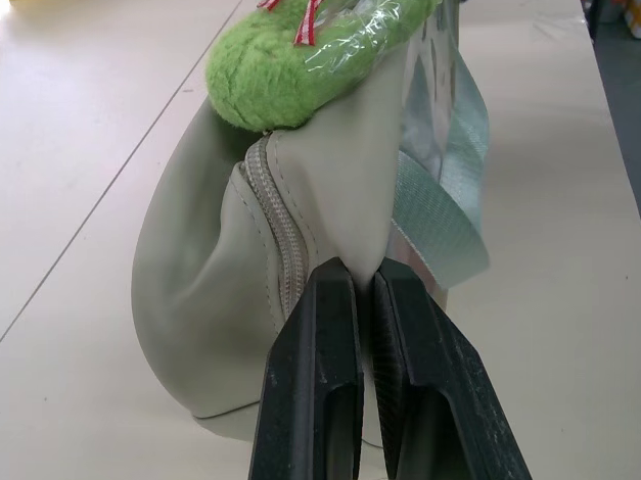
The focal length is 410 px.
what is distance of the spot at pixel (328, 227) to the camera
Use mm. The camera is 97 millimetres from the spot at pixel (328, 227).
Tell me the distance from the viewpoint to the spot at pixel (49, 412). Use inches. It's roughly 8.9 inches from the lens.
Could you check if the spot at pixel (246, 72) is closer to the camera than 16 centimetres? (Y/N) Y
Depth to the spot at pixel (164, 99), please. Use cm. 40.2 centimetres, roughly.
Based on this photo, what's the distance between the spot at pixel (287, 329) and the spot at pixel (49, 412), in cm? Just about 23.1 centimetres.
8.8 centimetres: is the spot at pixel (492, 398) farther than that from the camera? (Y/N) N
